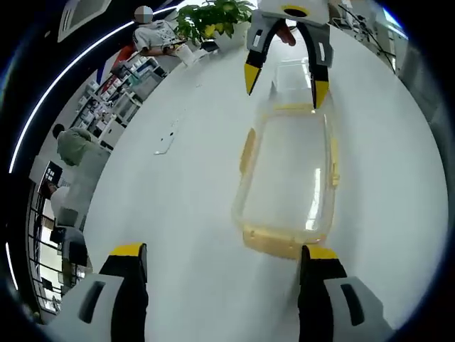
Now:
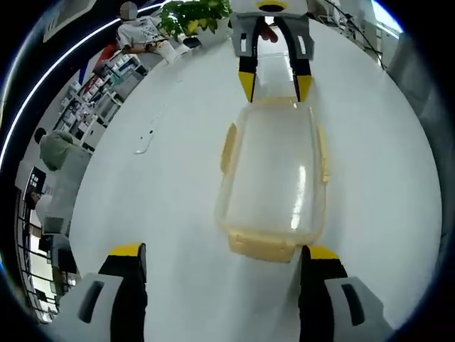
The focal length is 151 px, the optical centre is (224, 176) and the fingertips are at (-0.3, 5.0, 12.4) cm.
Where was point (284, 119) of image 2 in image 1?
[300, 125]
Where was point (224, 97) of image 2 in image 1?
[243, 103]
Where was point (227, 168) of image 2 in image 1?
[245, 168]
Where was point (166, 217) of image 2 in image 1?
[183, 216]
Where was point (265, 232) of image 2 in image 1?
[277, 229]
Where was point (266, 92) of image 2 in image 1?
[285, 100]
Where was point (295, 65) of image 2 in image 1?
[314, 70]
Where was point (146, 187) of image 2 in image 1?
[165, 187]
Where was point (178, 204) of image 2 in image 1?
[196, 203]
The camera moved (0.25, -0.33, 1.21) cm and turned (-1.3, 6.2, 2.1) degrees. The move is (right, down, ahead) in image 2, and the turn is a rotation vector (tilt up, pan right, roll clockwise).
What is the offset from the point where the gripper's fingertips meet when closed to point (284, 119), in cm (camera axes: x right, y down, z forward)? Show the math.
Match in image 1: (300, 125)
Lens distortion: too large to triangulate
Depth by eye ≈ 17.9 cm
Right of the camera ≈ 7.8 cm
Down from the camera ≈ -7.5 cm
From the fingertips = (right, down, depth) − fingertips = (7.8, -7.5, 17.9) − (-0.3, 5.0, 12.4) = (8.1, -12.5, 5.5) cm
Between the fingers? no
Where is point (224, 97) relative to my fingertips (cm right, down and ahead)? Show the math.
Match in image 1: (243, 103)
Lens distortion: small
Corrected for the turn = (243, 103) rotated by (1.3, -6.2, -2.1) degrees = (224, 99)
Parallax in y = 99 − 97 = 2 px, too small to triangulate
Depth by eye ≈ 24.9 cm
Right of the camera ≈ -0.1 cm
Down from the camera ≈ -14.2 cm
From the fingertips = (right, down, depth) − fingertips = (-0.1, -14.2, 24.9) − (-0.3, 5.0, 12.4) = (0.2, -19.2, 12.5) cm
Between the fingers? no
